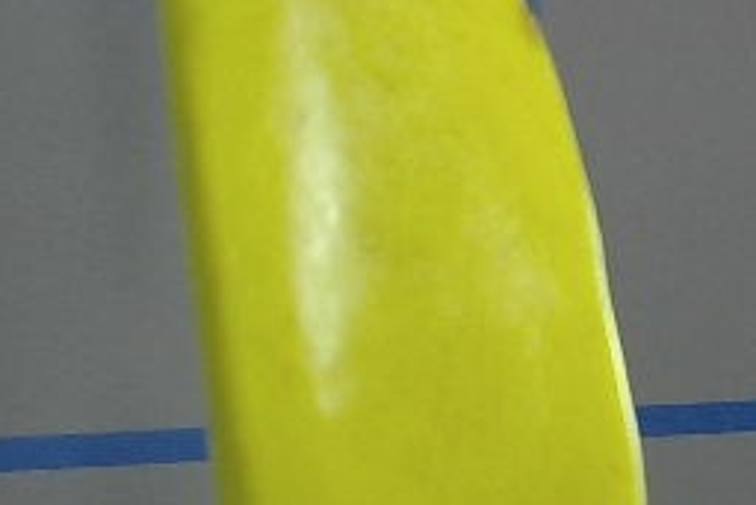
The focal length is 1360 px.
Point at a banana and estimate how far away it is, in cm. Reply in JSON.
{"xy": [426, 450], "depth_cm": 12.1}
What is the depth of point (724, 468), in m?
0.445
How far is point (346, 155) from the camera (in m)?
0.129
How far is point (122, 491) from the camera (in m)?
0.410
